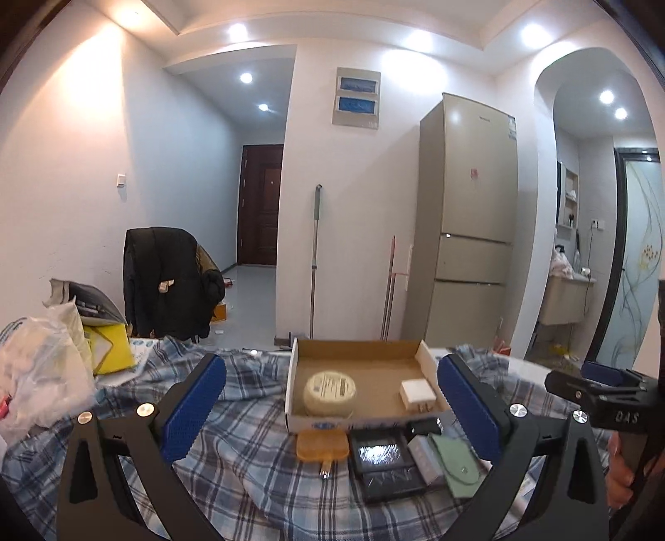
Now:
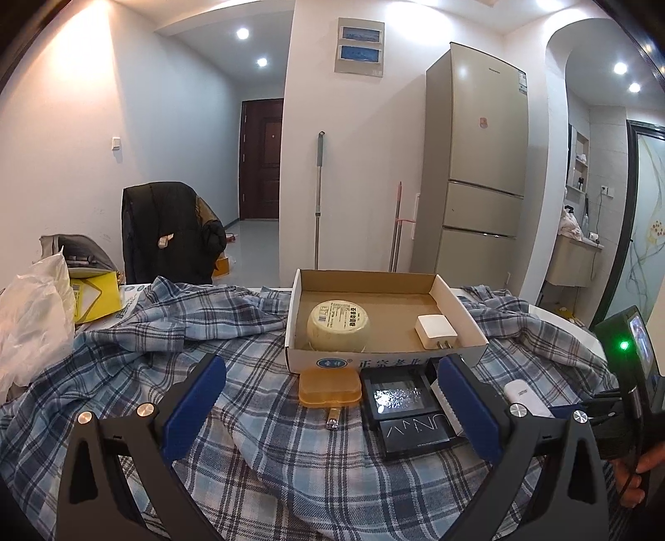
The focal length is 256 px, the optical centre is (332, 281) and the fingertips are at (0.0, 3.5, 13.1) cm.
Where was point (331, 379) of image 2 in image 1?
[324, 439]
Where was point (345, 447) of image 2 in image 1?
[334, 493]
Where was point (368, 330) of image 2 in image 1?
[355, 398]
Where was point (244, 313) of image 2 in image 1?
[247, 377]
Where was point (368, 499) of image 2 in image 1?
[352, 533]
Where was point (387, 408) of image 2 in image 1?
[370, 462]
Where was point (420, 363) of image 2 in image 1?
[401, 426]
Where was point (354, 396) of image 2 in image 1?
[343, 453]
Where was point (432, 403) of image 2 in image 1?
[408, 458]
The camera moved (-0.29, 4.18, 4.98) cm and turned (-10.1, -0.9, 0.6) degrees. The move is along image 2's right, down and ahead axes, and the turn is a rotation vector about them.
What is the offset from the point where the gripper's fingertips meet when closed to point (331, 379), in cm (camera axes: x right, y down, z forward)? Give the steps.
Match in image 1: (324, 439)
Lens distortion: too large to triangulate
Depth ≈ 23.6 cm
Right of the camera ≈ 0.0 cm
Down from the camera ≈ 9.6 cm
Offset = (right, down, depth) - fingertips = (0.0, 9.6, 23.6) - (0.0, 3.5, 13.1) = (0.0, 6.1, 10.5) cm
Would the fingertips close on that exact spot? no
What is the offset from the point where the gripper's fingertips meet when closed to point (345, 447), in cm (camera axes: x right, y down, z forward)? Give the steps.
Match in image 1: (334, 493)
Lens distortion: too large to triangulate
Depth ≈ 18.4 cm
Right of the camera ≈ 1.1 cm
Down from the camera ≈ 14.2 cm
Offset = (right, down, depth) - fingertips = (1.1, 14.2, 18.4) - (0.0, 3.5, 13.1) = (1.1, 10.7, 5.3) cm
Would the fingertips close on that exact spot? no
